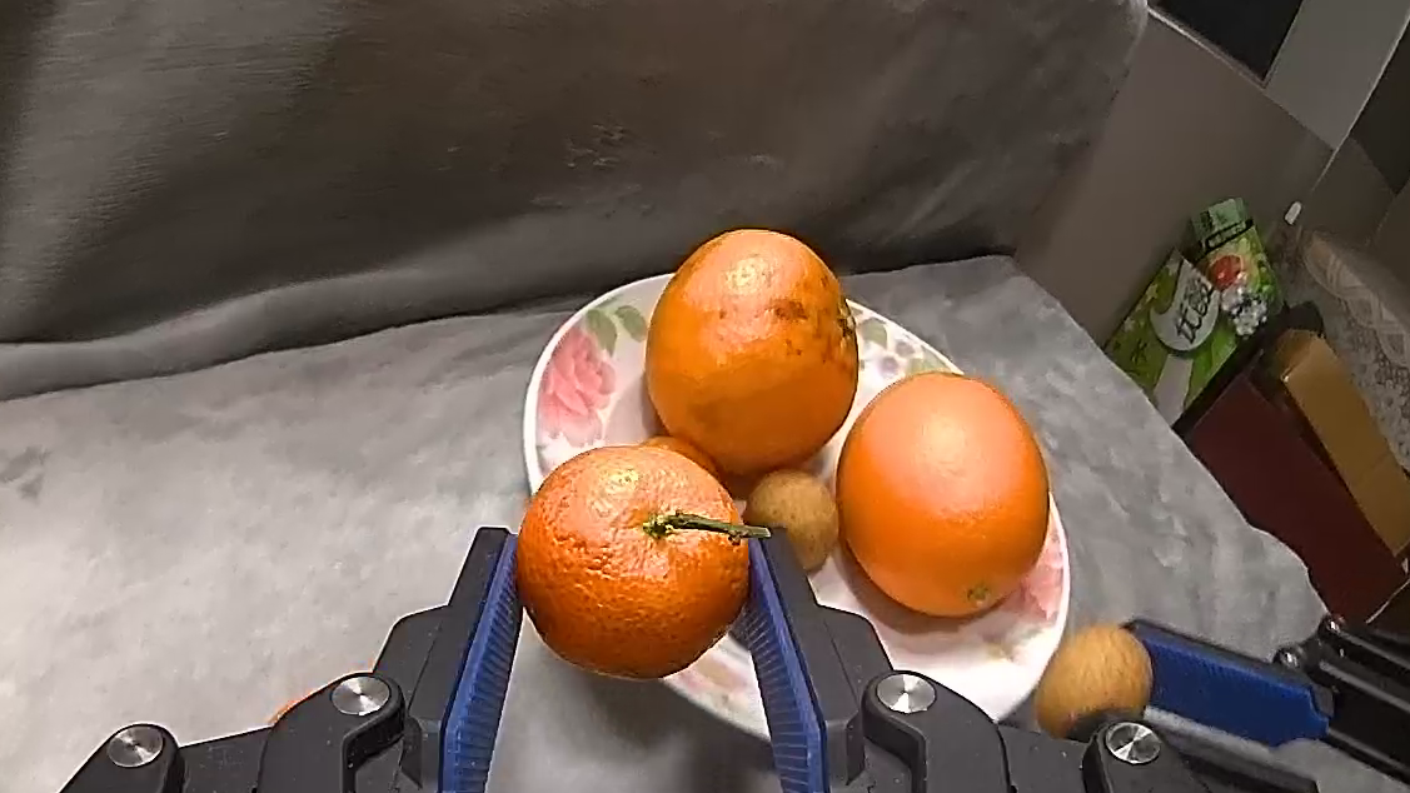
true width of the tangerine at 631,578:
3 centimetres.
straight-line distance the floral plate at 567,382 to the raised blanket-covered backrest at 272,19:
13 centimetres.
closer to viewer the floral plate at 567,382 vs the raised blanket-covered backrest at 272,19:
The raised blanket-covered backrest.
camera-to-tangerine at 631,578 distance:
10 centimetres.
